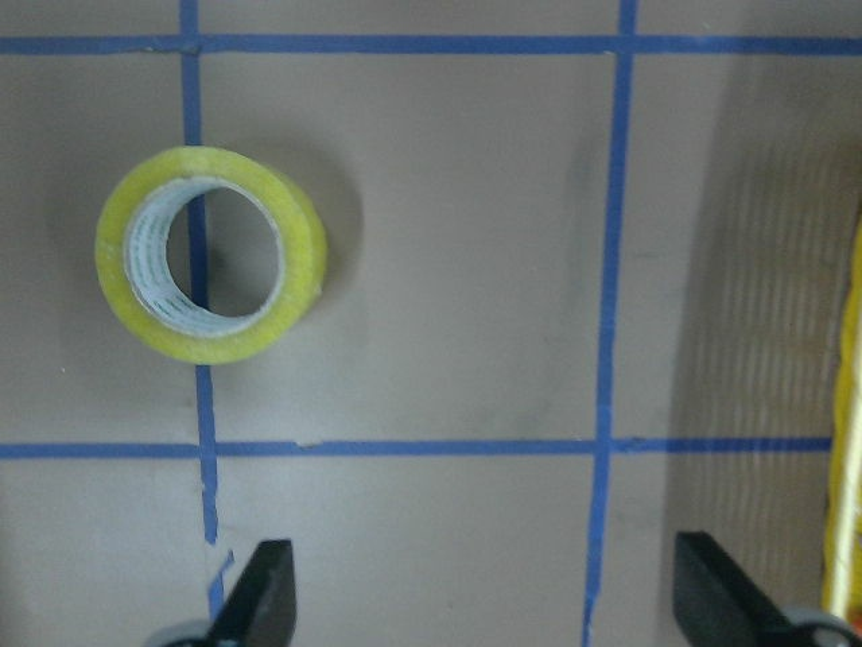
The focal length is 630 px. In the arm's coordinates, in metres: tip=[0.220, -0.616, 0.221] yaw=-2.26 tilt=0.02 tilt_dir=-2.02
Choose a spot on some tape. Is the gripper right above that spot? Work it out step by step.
Tape: pixel (144, 297)
Spot straight below the gripper: (449, 383)
Offset right in the picture: about -0.160 m
Offset up in the picture: about 0.059 m
Picture right, in the arm's axes = (cos(yaw), sin(yaw)) = (cos(-2.26), sin(-2.26)) = (-0.636, -0.772)
Picture up, in the arm's axes = (-sin(yaw), cos(yaw)) = (0.772, -0.636)
Move = offset right * picture right + offset up * picture up = -0.160 * (-0.636, -0.772) + 0.059 * (0.772, -0.636) = (0.147, 0.086) m
New position = tip + move = (0.220, -0.616) + (0.147, 0.086) = (0.367, -0.530) m
Distance to move = sqrt(0.147^2 + 0.086^2) = 0.170 m
Lined up (within 0.02 m)? 0.170 >= 0.02, so no
